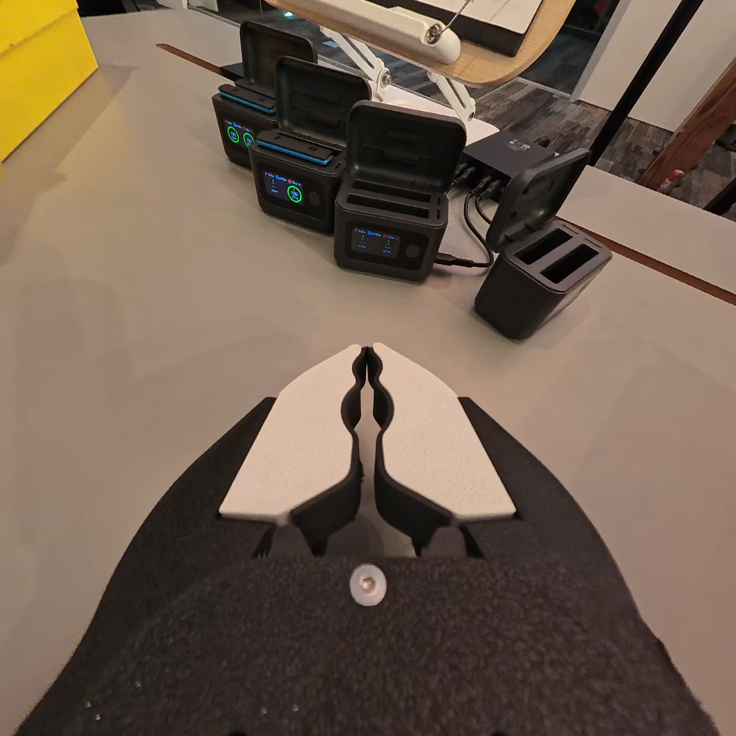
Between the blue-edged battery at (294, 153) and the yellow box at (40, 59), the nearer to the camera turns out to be the blue-edged battery.
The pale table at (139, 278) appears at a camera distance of 0.212 meters.
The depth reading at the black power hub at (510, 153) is 0.328 meters.
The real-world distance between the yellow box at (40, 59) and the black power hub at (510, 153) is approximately 0.481 meters.
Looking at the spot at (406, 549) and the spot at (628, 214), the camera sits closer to the spot at (406, 549).
